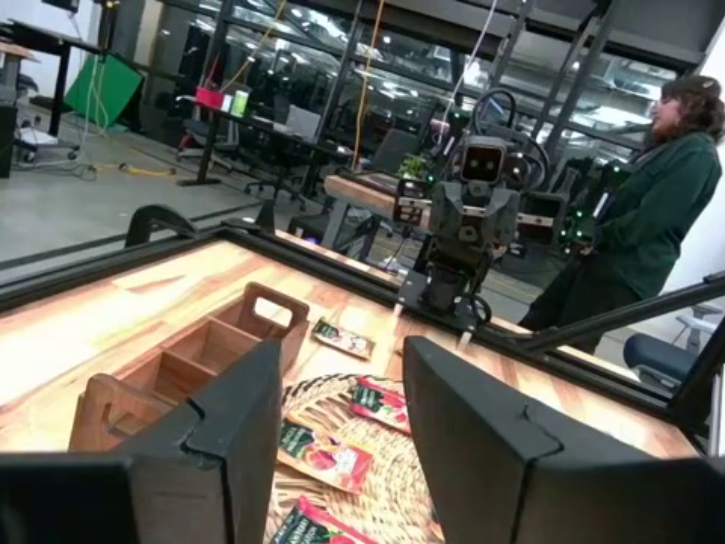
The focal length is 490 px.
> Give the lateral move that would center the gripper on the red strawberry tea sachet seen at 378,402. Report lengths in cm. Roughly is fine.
6 centimeters right.
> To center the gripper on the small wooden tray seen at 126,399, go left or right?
Left.
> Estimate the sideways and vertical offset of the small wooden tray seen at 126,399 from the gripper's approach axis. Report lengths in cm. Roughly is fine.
11 centimeters left and 10 centimeters down.
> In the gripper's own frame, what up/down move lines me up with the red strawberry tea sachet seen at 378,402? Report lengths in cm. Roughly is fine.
22 centimeters down.
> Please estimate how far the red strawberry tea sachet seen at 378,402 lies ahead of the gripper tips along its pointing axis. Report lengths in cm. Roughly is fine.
30 centimeters.
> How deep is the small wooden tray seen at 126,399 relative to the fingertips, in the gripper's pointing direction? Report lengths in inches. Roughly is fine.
5 inches.
